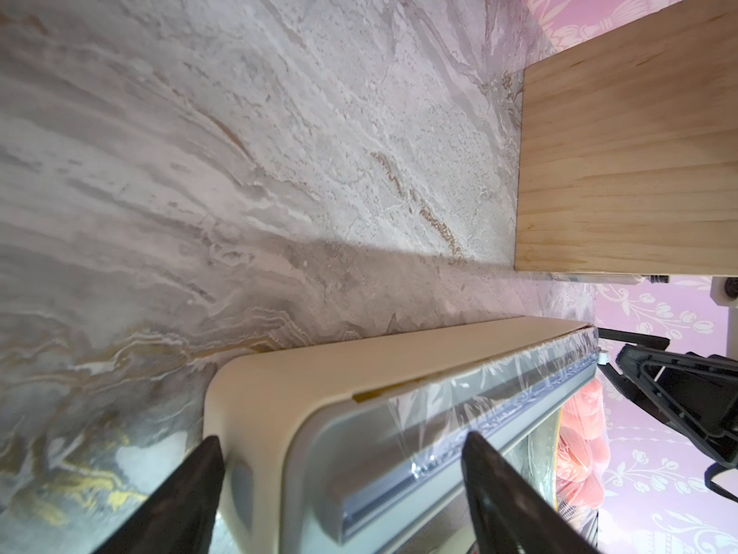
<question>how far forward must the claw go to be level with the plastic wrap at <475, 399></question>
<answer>38 millimeters</answer>
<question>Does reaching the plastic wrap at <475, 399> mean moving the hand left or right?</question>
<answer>right</answer>
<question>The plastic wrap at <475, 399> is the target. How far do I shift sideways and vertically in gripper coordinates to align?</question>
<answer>59 millimeters to the right, then 23 millimeters down</answer>
